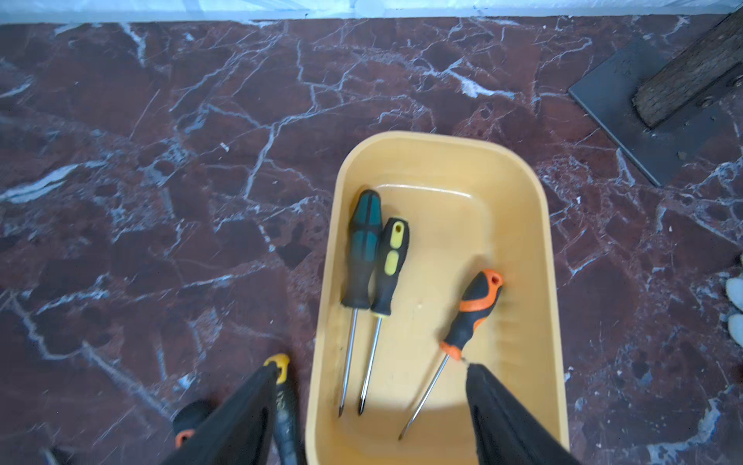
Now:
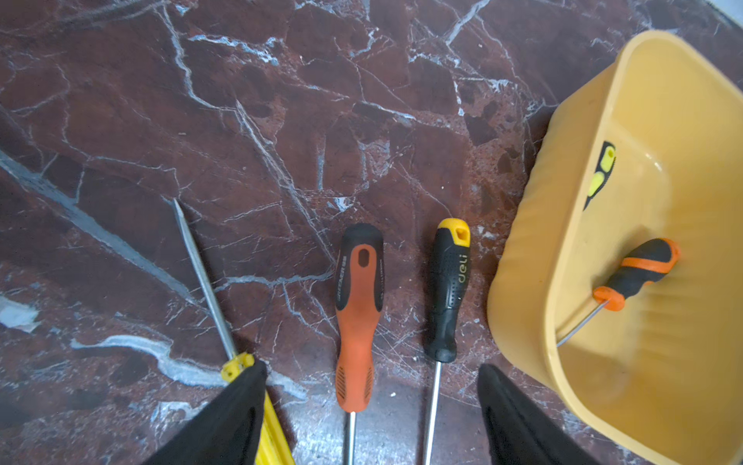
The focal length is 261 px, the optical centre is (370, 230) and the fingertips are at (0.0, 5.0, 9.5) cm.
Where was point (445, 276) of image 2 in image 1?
[271, 413]
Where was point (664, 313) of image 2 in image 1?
[508, 341]
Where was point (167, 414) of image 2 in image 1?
out of view
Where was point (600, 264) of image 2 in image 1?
[440, 315]
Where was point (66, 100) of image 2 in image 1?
out of view
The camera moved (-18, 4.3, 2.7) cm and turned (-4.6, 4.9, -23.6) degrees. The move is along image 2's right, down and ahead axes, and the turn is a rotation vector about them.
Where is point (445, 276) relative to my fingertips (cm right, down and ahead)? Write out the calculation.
In image 1: (271, 413)
Lens distortion: small
Corrected for the turn = (271, 413) rotated by (4.6, -4.9, 23.6) degrees = (188, 333)
Parallax in x = 188 − 445 = -257 px
Pixels from centre = 188 − 370 = -182 px
Depth = (focal length × move right − pixels from centre × move ahead) / parallax = (261 × (-18) − (-182) × 2.7) / (-257) = (-4698 − (-491.4)) / (-257) = -4206.6 / (-257) = 16.4 cm
Right of the camera ≈ 4.7 cm
Down from the camera ≈ 2.7 cm
Offset = (right, down, depth) − fingertips = (4.7, 2.7, 16.4) − (0.0, 5.0, 9.5) = (4.7, -2.3, 6.9) cm
If I closed now, would that point be between the fingertips? no
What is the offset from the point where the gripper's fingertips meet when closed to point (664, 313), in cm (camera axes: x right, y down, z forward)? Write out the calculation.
In image 1: (508, 341)
Lens distortion: small
Corrected for the turn = (508, 341) rotated by (4.6, -4.9, 23.6) degrees = (430, 352)
Parallax in x = 430 − 664 = -234 px
Pixels from centre = 430 − 370 = 60 px
Depth = (focal length × move right − pixels from centre × move ahead) / parallax = (261 × (-18) − 60 × 2.7) / (-234) = (-4698 − 162) / (-234) = -4860 / (-234) = 20.8 cm
Right of the camera ≈ 23.5 cm
Down from the camera ≈ 6.2 cm
Offset = (right, down, depth) − fingertips = (23.5, 6.2, 20.8) − (0.0, 5.0, 9.5) = (23.5, 1.2, 11.3) cm
If I closed now, would that point be between the fingertips? no
